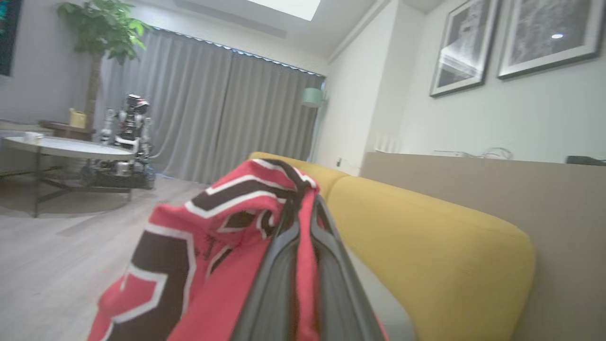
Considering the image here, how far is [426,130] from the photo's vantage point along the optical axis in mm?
1693

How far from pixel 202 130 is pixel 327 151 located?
1.981 m

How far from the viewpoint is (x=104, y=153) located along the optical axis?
1600mm

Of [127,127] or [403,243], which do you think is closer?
[403,243]

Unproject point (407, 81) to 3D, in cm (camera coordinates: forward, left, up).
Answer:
(199.3, -91.1, 86.8)

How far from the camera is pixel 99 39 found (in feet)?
8.129

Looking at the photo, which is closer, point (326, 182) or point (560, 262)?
point (560, 262)

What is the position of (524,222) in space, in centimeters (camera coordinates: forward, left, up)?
(75.7, -75.2, -14.2)

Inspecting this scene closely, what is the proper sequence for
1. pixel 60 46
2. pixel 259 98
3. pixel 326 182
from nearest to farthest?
pixel 326 182, pixel 60 46, pixel 259 98

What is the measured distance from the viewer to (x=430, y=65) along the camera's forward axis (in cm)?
178.4

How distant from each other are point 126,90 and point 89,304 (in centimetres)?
346.8

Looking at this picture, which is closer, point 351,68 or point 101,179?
point 101,179

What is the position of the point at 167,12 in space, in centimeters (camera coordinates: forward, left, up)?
(323.6, 196.8, 244.9)

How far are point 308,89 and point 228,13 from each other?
5.084 ft

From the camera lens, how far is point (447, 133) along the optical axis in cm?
149.3

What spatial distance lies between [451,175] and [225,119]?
328.4 cm

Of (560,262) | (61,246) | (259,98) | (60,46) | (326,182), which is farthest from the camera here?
(259,98)

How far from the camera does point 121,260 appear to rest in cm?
118.7

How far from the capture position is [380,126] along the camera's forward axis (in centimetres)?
197.9

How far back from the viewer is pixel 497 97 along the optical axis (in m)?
1.202

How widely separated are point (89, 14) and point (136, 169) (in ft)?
5.563

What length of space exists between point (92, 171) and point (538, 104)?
3404mm

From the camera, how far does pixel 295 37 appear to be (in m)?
3.400
